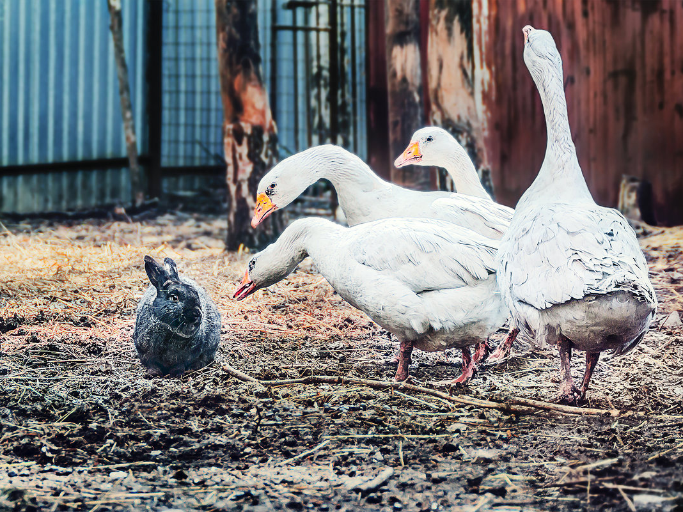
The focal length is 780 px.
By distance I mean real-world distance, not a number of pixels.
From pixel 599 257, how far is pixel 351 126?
819 centimetres

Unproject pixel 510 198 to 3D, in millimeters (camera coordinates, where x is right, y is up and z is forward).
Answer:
(1819, 619, 8406)

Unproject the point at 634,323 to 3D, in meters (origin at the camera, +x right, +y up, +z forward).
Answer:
(1.21, -0.28, 3.23)

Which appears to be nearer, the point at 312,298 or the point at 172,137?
the point at 312,298

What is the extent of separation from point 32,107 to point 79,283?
454cm

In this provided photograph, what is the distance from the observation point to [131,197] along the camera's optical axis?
34.6 feet

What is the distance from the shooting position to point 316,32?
940 centimetres

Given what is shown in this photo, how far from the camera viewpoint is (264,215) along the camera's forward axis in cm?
466

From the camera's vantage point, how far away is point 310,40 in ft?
35.8

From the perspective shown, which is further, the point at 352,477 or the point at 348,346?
the point at 348,346

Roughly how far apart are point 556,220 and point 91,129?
26.3 ft

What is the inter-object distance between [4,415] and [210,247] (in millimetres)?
4150

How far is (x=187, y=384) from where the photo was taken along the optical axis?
3.94m

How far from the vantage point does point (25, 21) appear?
30.5ft

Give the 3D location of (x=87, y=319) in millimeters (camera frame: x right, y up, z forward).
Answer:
(-1633, -407, 5023)

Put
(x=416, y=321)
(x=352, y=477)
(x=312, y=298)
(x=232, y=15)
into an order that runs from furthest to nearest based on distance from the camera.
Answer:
(x=232, y=15) → (x=312, y=298) → (x=416, y=321) → (x=352, y=477)

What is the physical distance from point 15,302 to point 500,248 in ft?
11.2

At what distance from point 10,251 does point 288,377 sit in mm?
4127

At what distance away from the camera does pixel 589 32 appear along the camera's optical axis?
7.86 metres

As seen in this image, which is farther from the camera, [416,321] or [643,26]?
[643,26]

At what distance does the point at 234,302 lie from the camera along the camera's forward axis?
5441 mm

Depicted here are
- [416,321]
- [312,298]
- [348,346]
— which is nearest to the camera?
[416,321]

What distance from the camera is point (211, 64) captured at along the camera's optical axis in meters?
11.0
